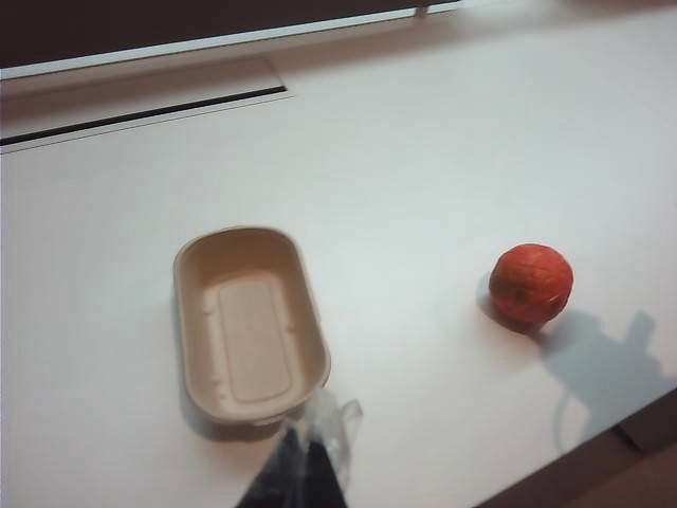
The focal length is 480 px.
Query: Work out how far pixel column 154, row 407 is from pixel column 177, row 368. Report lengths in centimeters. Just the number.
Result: 3.7
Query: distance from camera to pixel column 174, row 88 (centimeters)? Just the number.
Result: 69.5
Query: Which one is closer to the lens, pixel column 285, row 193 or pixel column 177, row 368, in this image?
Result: pixel column 177, row 368
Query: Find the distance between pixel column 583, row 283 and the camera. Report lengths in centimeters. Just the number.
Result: 52.6
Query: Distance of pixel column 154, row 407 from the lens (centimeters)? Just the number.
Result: 40.0
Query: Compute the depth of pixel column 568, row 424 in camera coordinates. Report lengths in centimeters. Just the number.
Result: 42.2
